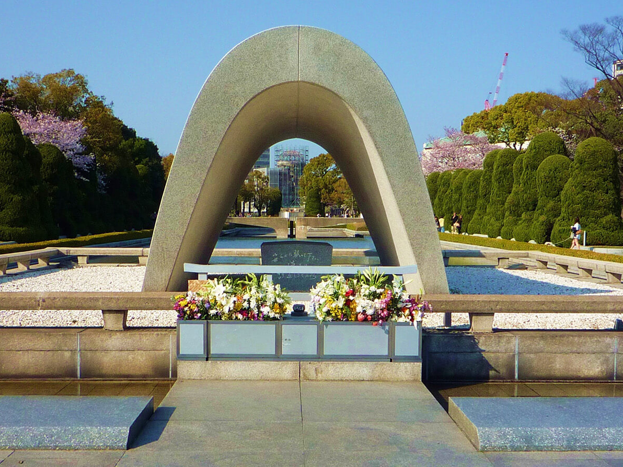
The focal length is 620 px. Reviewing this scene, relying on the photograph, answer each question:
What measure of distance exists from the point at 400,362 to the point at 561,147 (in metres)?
25.6

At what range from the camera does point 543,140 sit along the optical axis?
93.5 feet

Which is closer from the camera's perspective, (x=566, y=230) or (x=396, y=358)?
(x=396, y=358)

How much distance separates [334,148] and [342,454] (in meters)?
10.0

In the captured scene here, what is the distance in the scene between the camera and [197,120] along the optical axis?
7746 mm

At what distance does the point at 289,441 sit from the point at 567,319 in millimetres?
6445

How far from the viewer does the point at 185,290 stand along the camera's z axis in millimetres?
9040

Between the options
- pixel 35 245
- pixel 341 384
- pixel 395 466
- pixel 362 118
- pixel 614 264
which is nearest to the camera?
pixel 395 466

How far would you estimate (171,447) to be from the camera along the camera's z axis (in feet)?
13.1

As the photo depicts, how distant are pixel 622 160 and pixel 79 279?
100 feet

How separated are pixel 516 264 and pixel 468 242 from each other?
23.5 feet

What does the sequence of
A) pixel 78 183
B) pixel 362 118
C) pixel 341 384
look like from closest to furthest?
pixel 341 384, pixel 362 118, pixel 78 183

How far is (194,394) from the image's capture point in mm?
5125

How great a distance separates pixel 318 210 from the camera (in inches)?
2939

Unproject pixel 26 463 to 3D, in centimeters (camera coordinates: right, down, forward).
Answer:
(-174, 140, 377)

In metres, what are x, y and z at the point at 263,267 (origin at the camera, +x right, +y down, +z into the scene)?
(-0.52, 0.37, 6.77)

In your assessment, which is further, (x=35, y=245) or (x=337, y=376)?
(x=35, y=245)

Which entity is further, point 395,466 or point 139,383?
point 139,383

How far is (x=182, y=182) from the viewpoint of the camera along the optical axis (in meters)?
7.79

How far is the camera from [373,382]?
5522 millimetres

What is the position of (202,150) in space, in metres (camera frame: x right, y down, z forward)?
(-1.37, -1.04, 7.78)

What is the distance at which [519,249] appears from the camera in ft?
66.2

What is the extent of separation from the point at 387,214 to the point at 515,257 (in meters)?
10.9
